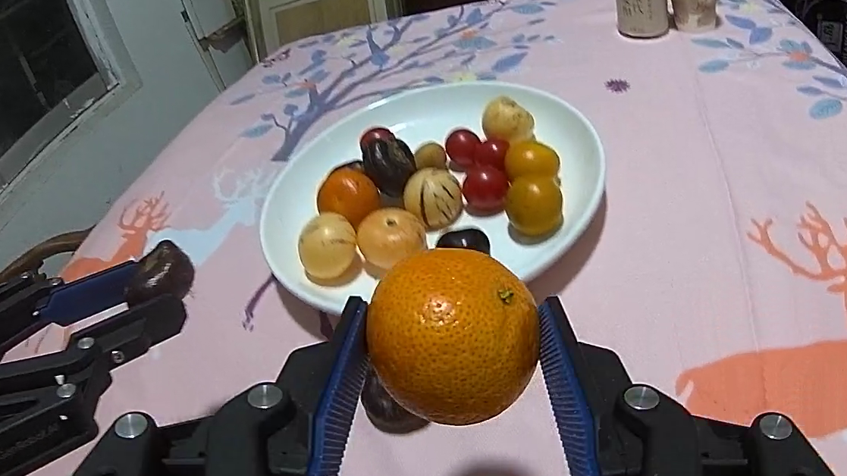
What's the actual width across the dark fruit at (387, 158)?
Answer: It's about 3.7 cm across.
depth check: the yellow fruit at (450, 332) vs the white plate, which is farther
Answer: I'd go with the white plate.
